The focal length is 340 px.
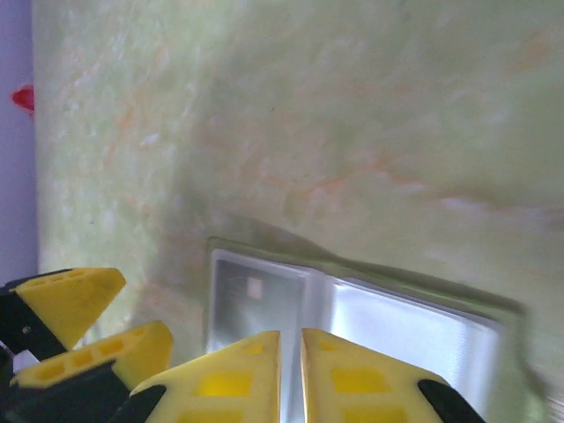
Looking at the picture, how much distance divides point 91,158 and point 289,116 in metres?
0.262

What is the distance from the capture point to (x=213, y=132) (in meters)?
0.225

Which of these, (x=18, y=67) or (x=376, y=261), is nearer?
(x=376, y=261)

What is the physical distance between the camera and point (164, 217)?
0.271 meters

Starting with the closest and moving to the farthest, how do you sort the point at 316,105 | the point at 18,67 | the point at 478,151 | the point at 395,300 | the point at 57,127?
the point at 478,151
the point at 395,300
the point at 316,105
the point at 57,127
the point at 18,67

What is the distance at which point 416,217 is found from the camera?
0.146 metres

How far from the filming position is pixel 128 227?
12.21 inches

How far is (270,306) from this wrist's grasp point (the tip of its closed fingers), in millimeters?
104

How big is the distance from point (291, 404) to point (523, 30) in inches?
7.97

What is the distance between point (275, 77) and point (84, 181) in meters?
0.280

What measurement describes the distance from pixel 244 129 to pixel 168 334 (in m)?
0.123

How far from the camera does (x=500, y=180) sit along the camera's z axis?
0.125 meters

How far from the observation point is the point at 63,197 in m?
0.412

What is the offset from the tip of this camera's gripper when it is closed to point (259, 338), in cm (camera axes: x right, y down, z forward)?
(-0.8, -0.5, -0.8)

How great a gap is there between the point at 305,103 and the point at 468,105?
0.078 meters

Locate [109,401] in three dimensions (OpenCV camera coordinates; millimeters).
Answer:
(-72, 78, 140)

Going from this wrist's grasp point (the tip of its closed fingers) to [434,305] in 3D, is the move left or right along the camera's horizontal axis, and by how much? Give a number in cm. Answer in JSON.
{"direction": "right", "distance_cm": 6.1}

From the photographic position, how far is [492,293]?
129 millimetres

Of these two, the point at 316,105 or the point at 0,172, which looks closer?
the point at 316,105

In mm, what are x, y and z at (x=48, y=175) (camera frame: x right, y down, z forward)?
(-305, -47, 439)

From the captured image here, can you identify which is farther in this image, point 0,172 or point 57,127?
point 0,172

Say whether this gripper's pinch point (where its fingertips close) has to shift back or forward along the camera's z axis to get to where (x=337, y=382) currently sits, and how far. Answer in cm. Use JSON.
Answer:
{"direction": "back", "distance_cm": 2.1}

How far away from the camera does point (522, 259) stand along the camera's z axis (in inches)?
4.83

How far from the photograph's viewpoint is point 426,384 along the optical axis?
6.3 centimetres

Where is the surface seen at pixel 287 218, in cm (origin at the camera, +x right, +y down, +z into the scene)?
(0.2, 0.3, 19.1)

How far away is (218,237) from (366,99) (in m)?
0.129

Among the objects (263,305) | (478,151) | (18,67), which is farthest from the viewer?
(18,67)
